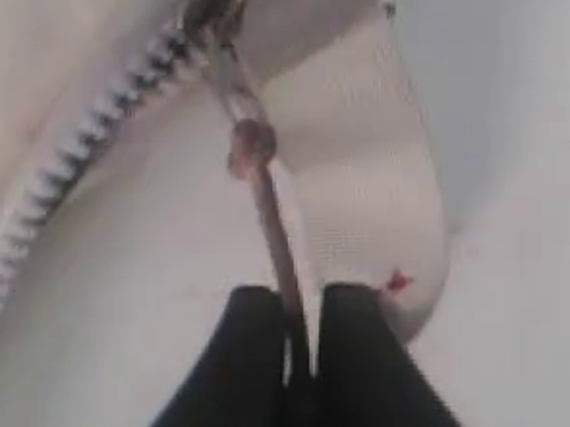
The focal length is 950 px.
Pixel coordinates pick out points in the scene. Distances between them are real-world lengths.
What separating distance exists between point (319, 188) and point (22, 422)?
91mm

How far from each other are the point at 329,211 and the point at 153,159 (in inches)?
1.86

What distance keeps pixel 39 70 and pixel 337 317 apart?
13.1cm

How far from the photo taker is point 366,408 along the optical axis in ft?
0.294

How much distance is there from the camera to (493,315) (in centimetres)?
26.7

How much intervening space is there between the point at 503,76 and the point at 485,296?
61 mm

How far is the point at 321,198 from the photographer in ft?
0.809

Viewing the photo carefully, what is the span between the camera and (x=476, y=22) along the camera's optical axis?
10.23 inches

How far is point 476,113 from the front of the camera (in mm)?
262

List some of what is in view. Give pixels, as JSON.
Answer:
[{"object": "slider", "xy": [219, 10]}]

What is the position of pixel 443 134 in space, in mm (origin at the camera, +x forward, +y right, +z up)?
(259, 43, 22)

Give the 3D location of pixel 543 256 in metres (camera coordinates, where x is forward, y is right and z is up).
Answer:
(0.271, 0.073, -0.012)

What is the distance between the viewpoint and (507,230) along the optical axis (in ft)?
0.875

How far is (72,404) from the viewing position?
0.237m

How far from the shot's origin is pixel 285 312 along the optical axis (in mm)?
109
